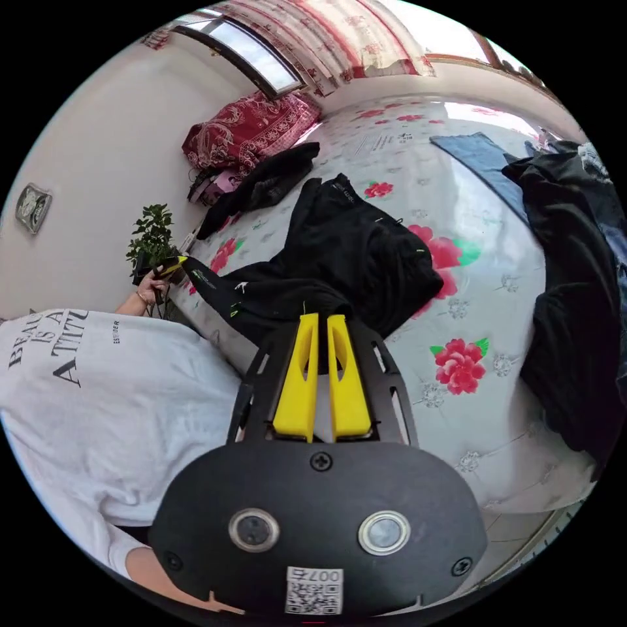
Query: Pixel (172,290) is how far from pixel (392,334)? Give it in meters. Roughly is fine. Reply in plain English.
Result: The actual distance between pixel (392,334) and pixel (172,290) is close to 1.61 m.
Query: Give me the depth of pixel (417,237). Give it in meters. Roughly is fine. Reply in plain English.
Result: From the lens, pixel (417,237) is about 0.34 m away.
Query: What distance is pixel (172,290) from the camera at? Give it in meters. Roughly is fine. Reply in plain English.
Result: The z-distance from the camera to pixel (172,290) is 1.23 m.
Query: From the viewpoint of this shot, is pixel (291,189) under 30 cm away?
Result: No.
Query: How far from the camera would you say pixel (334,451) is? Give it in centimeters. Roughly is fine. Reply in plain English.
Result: From where the picture was taken, pixel (334,451) is about 5 cm away.
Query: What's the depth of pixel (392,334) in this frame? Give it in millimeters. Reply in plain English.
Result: In camera coordinates, pixel (392,334) has a depth of 329 mm.
